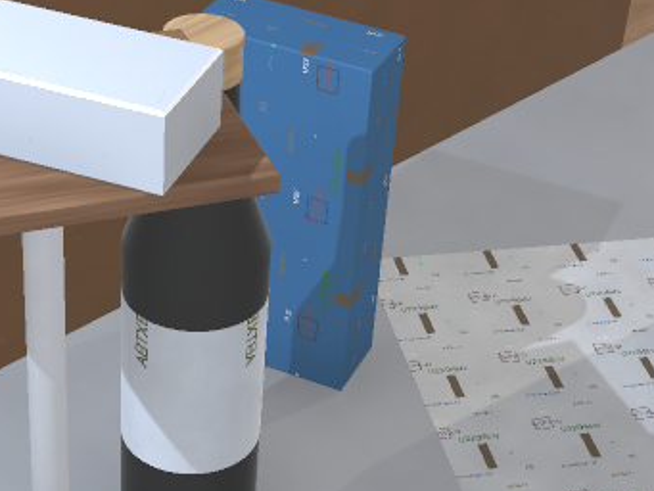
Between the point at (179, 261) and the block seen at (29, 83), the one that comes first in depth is the block seen at (29, 83).
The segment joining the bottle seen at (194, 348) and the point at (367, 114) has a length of 0.14 m.
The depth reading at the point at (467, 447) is 0.77 m.
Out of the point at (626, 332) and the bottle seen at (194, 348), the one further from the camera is the point at (626, 332).
